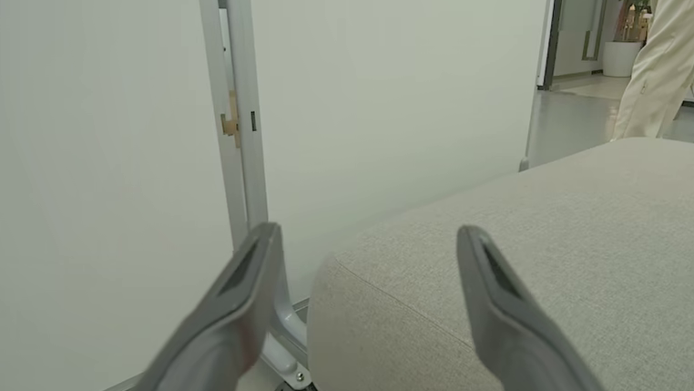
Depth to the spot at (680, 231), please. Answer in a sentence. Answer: The spot at (680, 231) has a depth from the camera of 60.2 centimetres.
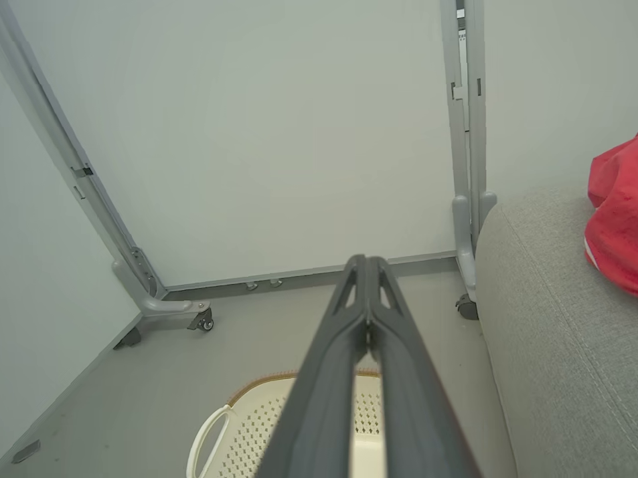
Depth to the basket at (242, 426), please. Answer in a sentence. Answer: The basket at (242, 426) has a depth from the camera of 53.7 centimetres.
